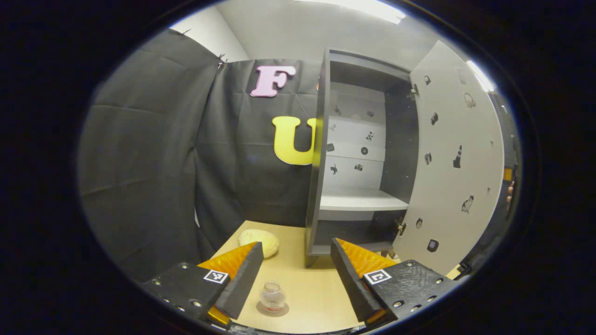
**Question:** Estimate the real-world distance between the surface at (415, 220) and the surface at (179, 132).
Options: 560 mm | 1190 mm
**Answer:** 1190 mm

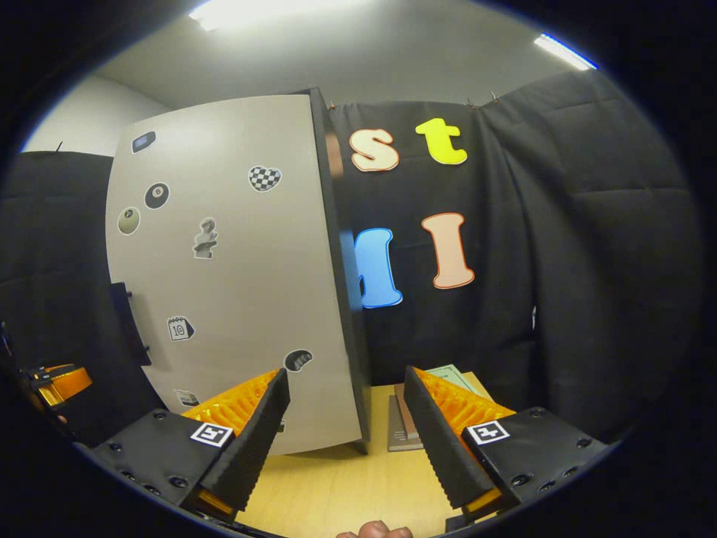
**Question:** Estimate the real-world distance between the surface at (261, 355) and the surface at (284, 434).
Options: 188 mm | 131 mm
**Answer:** 188 mm

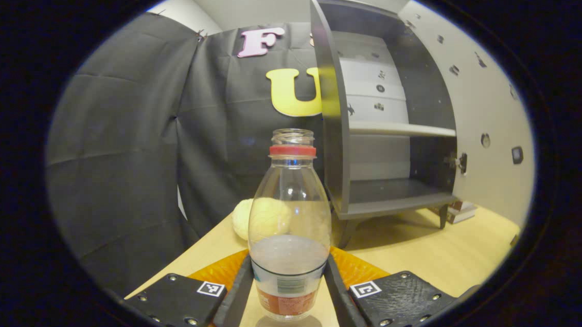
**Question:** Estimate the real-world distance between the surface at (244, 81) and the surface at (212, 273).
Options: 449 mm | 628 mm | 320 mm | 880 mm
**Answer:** 880 mm

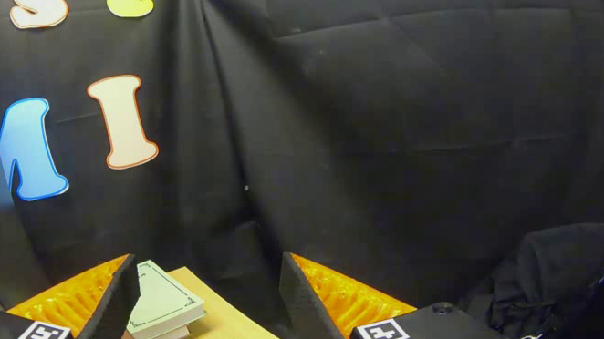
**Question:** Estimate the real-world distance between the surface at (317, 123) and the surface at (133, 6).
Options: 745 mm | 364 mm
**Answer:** 745 mm

